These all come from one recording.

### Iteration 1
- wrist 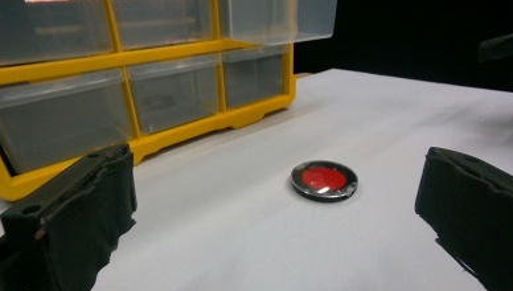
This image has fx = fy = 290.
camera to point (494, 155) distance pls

319mm.


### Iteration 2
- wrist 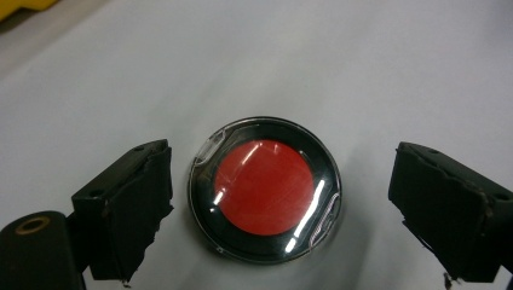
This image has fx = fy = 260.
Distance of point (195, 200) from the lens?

102mm.

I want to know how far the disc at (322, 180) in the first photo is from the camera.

270mm.

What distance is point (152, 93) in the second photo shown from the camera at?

135mm.

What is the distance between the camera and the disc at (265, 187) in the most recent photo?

106mm.

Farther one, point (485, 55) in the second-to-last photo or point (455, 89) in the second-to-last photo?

Point (455, 89) in the second-to-last photo.

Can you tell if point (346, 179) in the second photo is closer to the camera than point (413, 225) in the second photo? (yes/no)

No.

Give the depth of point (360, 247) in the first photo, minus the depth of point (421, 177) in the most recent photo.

129mm.

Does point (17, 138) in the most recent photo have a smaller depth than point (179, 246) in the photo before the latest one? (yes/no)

Yes.

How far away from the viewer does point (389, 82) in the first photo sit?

608mm.

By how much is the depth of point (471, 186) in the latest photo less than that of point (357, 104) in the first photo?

422mm.

